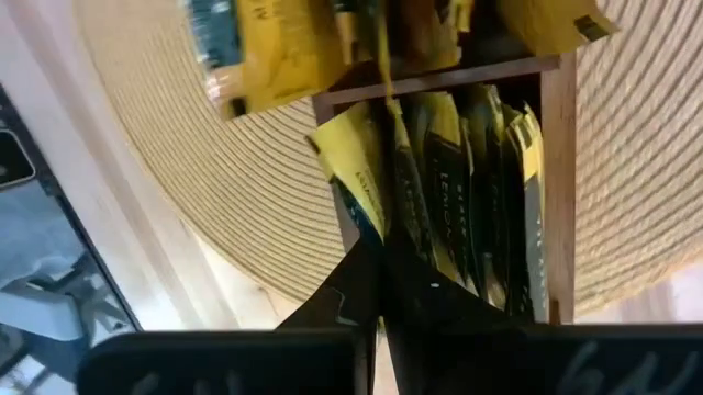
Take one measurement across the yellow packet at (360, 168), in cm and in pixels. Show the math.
Actual size ≈ 3.3 cm
Endpoints: (335, 117), (389, 225)
Apparent size = √((389 - 335)² + (225 - 117)²) = 121 px
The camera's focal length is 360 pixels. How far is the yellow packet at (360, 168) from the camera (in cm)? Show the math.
Depth = focal length · actual size / apparent size = 360 · 3.3 / 121 = 9.8 cm
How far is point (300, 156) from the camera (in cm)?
19.2
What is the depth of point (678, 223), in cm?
13.1
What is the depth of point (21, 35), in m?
0.256
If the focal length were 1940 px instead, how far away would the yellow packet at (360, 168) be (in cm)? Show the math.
Depth = focal length · actual size / apparent size = 1940 · 3.3 / 121 = 52.9 cm
